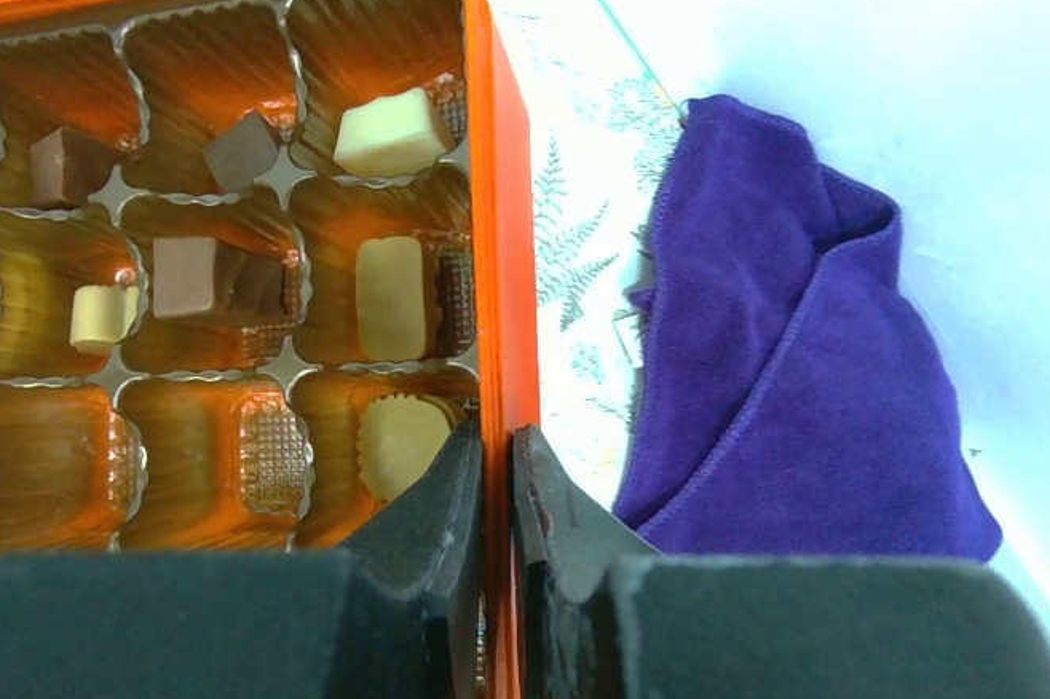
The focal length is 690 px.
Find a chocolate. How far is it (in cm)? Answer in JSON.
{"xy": [216, 281], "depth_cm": 17.0}
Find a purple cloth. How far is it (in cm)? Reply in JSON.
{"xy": [793, 458], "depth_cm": 29.4}
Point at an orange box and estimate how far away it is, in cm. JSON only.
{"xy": [136, 58], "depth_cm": 16.8}
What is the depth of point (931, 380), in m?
0.309
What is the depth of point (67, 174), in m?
0.178
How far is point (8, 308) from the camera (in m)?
0.185
